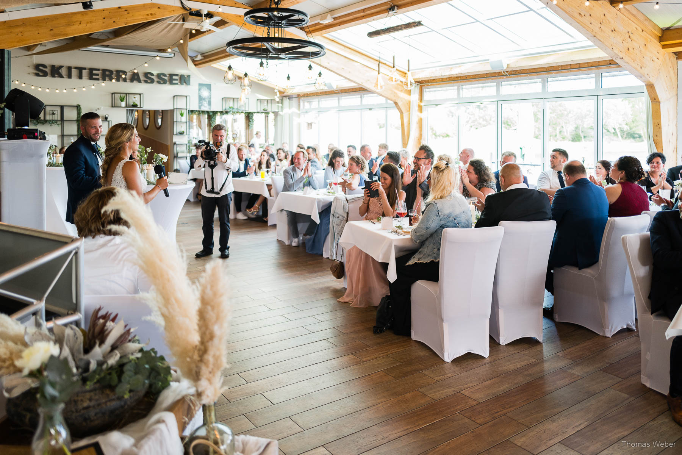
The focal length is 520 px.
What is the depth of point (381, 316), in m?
3.983
